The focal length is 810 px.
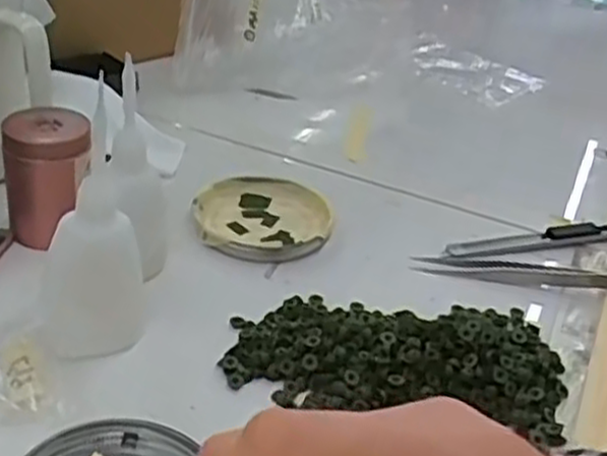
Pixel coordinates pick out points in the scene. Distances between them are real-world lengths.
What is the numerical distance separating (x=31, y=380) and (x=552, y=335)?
257 millimetres

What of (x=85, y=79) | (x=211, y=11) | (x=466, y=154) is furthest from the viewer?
(x=466, y=154)

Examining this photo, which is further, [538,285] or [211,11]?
[211,11]

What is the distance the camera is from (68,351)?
0.35 m

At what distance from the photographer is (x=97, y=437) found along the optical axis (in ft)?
1.03

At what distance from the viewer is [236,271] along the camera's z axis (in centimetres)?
43.3

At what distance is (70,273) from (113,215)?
3.2 centimetres

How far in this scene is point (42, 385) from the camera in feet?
1.09

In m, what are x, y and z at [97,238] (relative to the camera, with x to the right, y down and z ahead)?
(-0.088, 0.005, 0.342)

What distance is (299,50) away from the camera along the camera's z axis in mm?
669

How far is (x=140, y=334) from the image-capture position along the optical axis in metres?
0.38

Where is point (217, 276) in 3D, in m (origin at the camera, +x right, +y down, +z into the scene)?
(-0.046, 0.026, 0.428)

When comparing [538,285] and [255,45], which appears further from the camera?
[255,45]

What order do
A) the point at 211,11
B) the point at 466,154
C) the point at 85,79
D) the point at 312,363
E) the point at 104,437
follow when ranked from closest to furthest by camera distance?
the point at 104,437 < the point at 312,363 < the point at 85,79 < the point at 211,11 < the point at 466,154

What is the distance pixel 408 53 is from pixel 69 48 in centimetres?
29.6

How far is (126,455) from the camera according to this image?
1.031 feet

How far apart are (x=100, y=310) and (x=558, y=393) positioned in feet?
0.69

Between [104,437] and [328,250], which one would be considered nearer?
[104,437]

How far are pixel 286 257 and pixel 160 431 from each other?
0.15m

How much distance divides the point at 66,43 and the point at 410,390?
0.45 meters

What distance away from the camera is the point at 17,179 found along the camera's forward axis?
1.341 feet

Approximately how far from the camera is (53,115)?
0.42 metres

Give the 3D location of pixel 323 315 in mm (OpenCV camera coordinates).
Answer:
(10, 42, 395)
